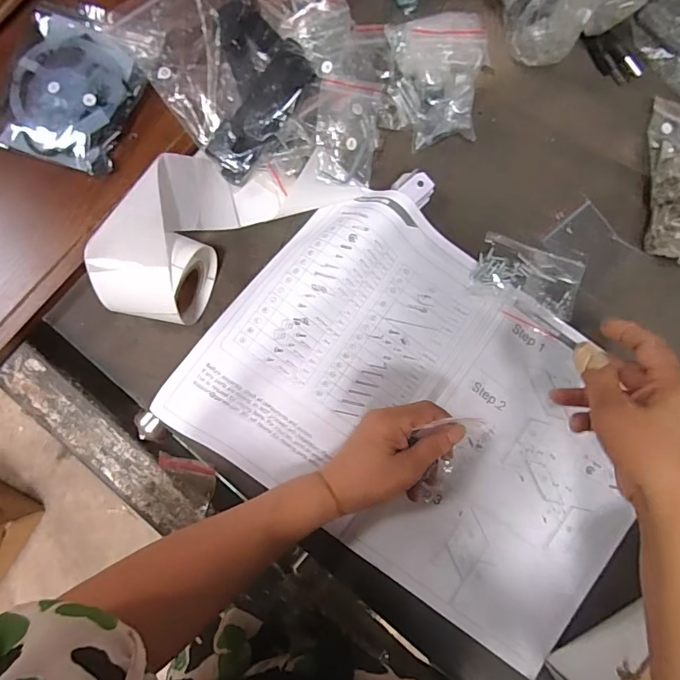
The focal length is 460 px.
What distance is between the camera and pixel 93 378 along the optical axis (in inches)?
16.50

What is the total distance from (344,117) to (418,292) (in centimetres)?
17.1

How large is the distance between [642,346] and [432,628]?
0.292 meters

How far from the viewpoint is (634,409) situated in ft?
0.997

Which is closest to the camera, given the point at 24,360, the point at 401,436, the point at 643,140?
the point at 401,436

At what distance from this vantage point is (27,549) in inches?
46.72

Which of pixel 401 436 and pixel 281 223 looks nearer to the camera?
pixel 401 436

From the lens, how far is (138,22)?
0.433 meters

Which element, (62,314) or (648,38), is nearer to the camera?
(62,314)

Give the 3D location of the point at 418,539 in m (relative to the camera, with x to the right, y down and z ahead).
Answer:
(0.071, 0.181, 0.404)

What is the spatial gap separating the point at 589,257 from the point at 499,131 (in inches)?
5.87

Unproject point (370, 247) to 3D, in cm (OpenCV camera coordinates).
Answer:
(2.7, -8.2, 41.3)

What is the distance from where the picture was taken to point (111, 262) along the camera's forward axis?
35.0 cm

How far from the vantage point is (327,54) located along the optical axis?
437mm

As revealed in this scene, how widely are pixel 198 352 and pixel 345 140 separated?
0.233 metres

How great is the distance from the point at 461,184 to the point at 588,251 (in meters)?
0.136

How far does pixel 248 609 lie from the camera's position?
39.0 centimetres

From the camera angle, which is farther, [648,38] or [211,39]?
[648,38]

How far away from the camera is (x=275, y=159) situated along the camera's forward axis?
427 mm

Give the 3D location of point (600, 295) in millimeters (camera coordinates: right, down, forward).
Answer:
(250, -42, 455)

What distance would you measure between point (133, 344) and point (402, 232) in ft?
0.871

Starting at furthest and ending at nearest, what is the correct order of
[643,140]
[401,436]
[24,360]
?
[643,140], [24,360], [401,436]

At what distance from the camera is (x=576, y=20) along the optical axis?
41.8 centimetres
